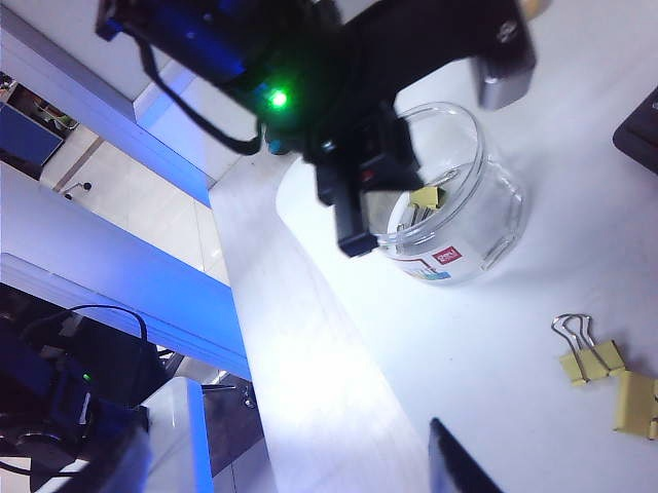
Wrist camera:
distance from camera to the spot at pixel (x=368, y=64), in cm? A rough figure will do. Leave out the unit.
19

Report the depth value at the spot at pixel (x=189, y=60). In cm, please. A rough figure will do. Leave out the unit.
18

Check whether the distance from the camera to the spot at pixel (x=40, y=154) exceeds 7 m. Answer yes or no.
No.

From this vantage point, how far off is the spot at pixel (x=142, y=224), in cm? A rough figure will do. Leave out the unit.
293

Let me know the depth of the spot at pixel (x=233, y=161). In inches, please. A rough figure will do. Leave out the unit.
29

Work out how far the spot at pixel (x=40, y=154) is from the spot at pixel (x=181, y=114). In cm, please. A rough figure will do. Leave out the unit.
465

